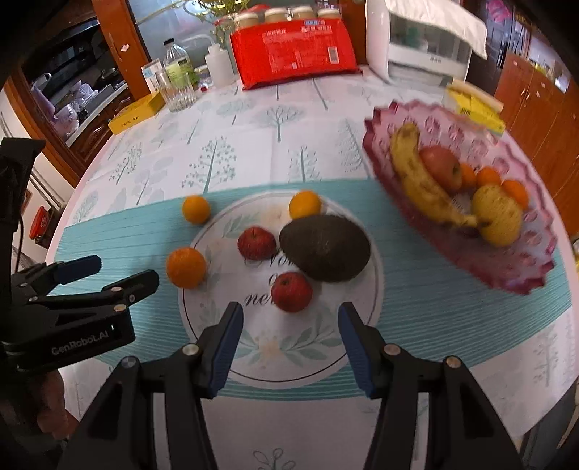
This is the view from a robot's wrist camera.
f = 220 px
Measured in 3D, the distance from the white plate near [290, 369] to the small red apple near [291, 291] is 7 cm.
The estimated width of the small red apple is 3 cm.
